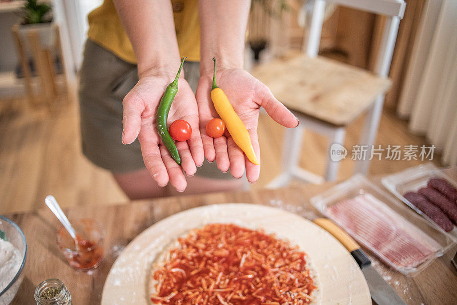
1. how long the yellow chili pepper near 231,120 in real life
6.2 inches
2. What's the range from the camera to the knife with black handle near 364,265?
31.7 inches
3. Next, the distance between the knife with black handle near 364,265 and the yellow chili pepper near 231,120.
10.5 inches
4. Let's figure out how wide the glass jar with red sauce near 83,244 is.
2.8 inches
5. how long the green chili pepper near 164,117 is?
5.7 inches
6. Find the depth of the yellow chili pepper near 231,120.
32.8 inches
